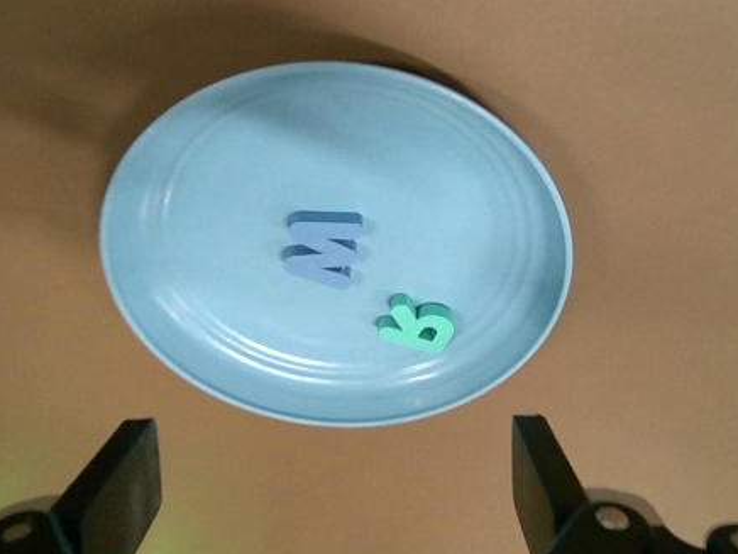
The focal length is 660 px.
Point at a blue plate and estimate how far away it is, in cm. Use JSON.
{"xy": [225, 171], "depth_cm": 27.2}
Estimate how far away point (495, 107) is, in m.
0.258
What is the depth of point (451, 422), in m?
0.370
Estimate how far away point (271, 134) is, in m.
0.262
